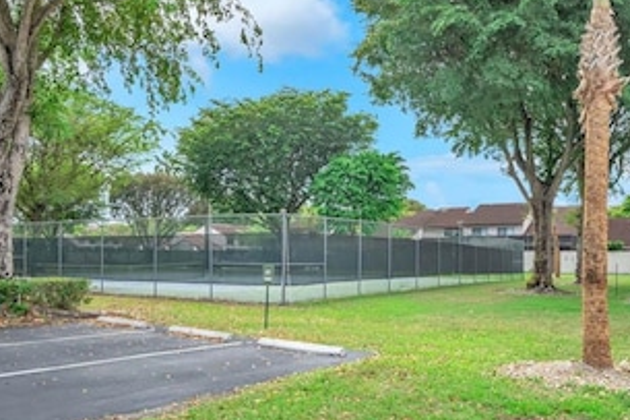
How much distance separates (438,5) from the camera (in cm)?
1817

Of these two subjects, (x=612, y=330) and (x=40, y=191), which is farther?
(x=40, y=191)

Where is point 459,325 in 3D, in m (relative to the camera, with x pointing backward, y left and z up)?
(-14.05, -3.00, -2.40)

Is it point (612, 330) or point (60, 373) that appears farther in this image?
point (612, 330)

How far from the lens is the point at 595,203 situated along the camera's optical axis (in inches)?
331

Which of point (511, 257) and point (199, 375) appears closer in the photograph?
point (199, 375)

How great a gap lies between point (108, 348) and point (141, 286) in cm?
1094

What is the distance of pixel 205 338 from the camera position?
38.7ft

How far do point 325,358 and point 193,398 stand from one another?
295 cm

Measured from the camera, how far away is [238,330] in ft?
42.5

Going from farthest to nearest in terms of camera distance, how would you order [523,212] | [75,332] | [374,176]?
[523,212], [374,176], [75,332]

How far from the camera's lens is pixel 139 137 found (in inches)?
1344

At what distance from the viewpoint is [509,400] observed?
6.82 meters

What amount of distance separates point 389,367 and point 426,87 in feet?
43.2

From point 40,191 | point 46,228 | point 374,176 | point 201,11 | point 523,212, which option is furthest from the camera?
point 523,212

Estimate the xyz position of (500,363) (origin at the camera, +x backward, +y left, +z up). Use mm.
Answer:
(-9152, -2514, -2067)

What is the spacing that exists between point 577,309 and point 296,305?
7.61m

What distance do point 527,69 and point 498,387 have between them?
489 inches

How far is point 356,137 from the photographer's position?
138ft

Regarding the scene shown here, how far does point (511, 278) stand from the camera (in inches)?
1552

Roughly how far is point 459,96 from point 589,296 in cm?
1117

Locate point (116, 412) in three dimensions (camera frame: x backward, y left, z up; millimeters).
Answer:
(-6644, 1919, -1965)

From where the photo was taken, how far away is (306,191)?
4137cm
